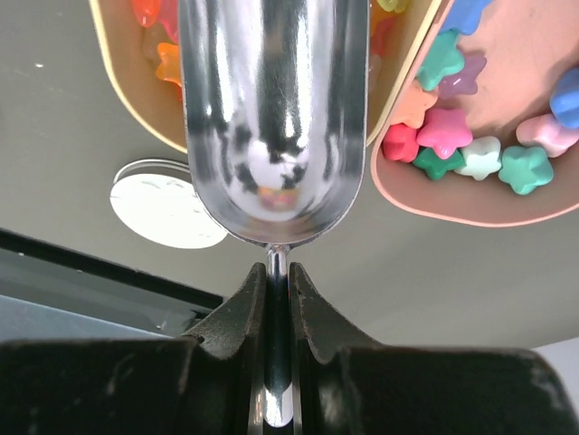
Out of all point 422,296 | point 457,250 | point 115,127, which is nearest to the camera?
point 115,127

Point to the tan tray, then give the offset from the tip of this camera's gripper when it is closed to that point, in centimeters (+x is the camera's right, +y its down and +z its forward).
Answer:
(136,100), offset (-5.6, -6.7, -1.1)

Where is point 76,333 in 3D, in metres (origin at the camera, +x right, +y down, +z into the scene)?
(-0.303, 0.161, 0.500)

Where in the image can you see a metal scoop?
[272,118]

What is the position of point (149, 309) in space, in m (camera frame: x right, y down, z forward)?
(-0.162, 0.103, 0.409)

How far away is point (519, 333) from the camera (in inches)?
14.98

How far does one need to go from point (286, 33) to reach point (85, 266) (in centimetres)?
34.4

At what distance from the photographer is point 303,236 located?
0.112 metres

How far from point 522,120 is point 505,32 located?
48 millimetres

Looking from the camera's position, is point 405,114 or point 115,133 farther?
point 115,133

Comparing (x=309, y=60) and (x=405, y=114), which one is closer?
(x=309, y=60)

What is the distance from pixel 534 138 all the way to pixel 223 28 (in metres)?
0.148

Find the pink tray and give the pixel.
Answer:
(471,195)

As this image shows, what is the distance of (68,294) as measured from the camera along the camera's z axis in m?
0.395

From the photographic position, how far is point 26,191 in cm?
26.0

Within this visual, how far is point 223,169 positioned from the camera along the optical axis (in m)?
0.104

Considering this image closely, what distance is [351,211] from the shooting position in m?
0.242

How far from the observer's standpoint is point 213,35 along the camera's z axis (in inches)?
3.42

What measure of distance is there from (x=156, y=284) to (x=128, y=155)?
18.4 cm

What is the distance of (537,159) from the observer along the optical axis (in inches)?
6.27
